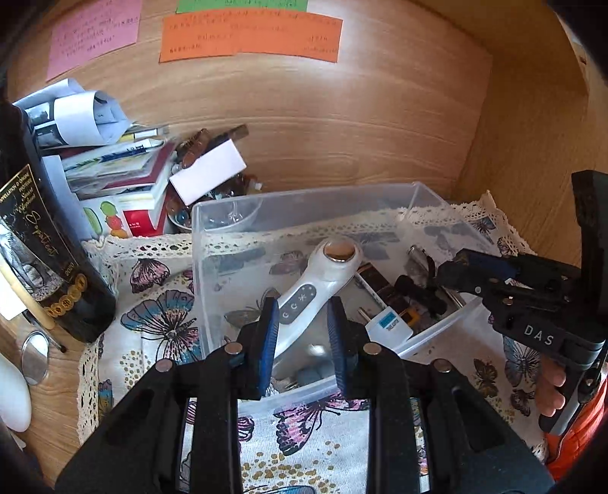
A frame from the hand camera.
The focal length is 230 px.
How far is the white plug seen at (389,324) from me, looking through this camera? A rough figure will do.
About 15 cm.

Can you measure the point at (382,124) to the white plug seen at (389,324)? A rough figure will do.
About 28 cm.

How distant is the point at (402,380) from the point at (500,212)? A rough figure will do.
About 41 cm.

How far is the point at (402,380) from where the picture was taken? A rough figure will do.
About 6 cm.

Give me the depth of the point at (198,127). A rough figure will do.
About 23 cm.

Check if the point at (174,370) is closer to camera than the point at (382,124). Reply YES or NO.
YES.

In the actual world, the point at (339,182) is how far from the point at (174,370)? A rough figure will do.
About 32 cm.

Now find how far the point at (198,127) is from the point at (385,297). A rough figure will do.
About 27 cm.

